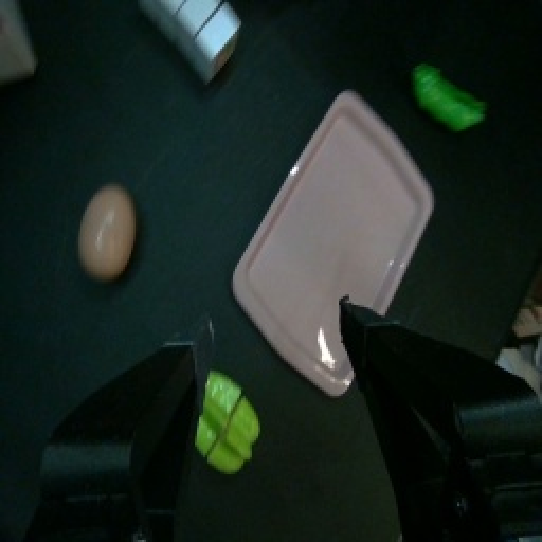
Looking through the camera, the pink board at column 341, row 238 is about 33.0 cm away.
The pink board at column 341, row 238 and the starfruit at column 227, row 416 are 16.6 cm apart.
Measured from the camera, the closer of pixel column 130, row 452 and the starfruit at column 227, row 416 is pixel column 130, row 452.
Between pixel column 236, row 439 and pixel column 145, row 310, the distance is 11.4 cm.
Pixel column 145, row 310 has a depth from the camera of 28.8 cm.
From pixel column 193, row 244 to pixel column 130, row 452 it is 24.0 cm.
